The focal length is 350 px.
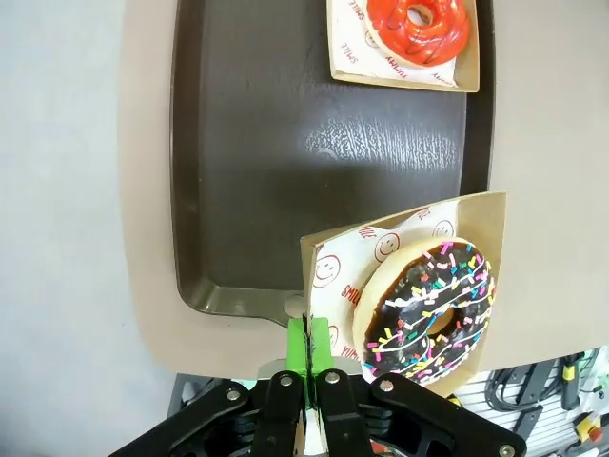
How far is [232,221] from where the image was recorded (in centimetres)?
32.4

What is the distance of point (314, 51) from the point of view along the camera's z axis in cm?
28.0

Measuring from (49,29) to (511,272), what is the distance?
0.604m

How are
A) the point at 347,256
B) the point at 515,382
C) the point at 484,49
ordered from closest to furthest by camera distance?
the point at 347,256, the point at 484,49, the point at 515,382

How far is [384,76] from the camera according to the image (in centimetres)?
27.0

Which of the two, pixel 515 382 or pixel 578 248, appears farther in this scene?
pixel 515 382

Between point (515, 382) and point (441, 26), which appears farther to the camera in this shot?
point (515, 382)

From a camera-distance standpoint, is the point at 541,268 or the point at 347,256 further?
the point at 541,268

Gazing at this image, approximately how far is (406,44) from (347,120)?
0.087 m

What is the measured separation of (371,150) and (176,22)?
21.2 centimetres

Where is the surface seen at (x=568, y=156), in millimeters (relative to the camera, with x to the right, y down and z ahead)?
(304, -88, 307)

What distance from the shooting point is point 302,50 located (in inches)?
11.01

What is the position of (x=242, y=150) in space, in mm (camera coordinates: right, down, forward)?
(-57, -75, 306)

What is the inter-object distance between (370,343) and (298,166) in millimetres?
194

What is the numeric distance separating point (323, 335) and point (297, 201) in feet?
0.644

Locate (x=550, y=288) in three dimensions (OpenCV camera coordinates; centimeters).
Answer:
(31.0, 7.0, 35.3)

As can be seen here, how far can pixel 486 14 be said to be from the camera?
0.243 m

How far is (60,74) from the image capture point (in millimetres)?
280

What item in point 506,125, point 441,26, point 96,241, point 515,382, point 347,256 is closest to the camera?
point 347,256

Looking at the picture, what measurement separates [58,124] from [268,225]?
26.2cm

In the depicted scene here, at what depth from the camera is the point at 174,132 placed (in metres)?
0.279

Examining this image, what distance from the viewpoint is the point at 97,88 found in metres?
0.287

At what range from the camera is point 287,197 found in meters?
0.317
